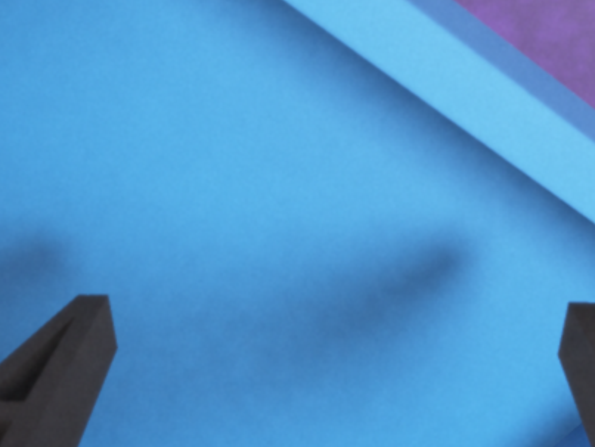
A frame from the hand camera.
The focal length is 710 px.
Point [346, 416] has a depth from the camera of 154mm.
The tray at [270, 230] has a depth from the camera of 134mm.
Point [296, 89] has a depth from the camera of 121mm.
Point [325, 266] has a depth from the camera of 137mm.
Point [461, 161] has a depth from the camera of 125mm.
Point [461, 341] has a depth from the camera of 143mm.
